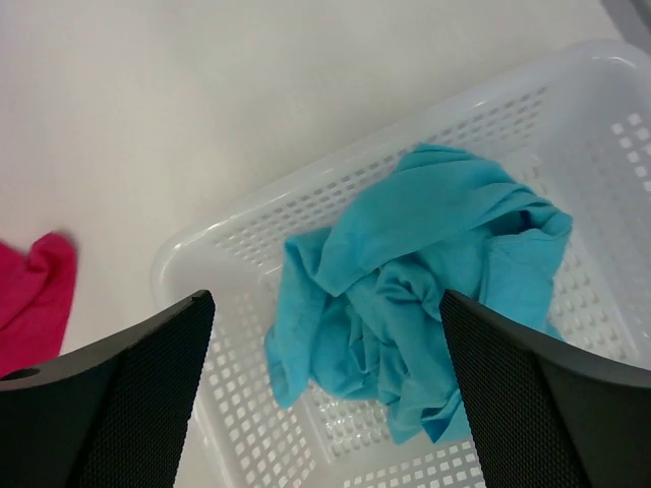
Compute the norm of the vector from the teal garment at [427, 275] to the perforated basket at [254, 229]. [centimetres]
The perforated basket at [254, 229] lies at a distance from the teal garment at [427, 275] of about 12.7 centimetres.
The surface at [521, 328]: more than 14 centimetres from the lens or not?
No.
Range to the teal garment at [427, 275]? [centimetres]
The z-distance from the camera to the teal garment at [427, 275] is 26.5 centimetres.
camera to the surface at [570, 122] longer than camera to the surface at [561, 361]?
Yes.
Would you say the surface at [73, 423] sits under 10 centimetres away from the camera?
Yes.
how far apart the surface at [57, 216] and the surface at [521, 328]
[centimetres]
The surface at [57, 216] and the surface at [521, 328] are 47.3 centimetres apart.
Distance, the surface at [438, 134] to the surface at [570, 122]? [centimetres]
The vector from the surface at [438, 134] to the surface at [570, 122] has a length of 10.3 centimetres.
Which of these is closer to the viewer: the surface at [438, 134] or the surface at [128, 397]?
Looking at the surface at [438, 134] and the surface at [128, 397], what sits nearer the lens is the surface at [128, 397].
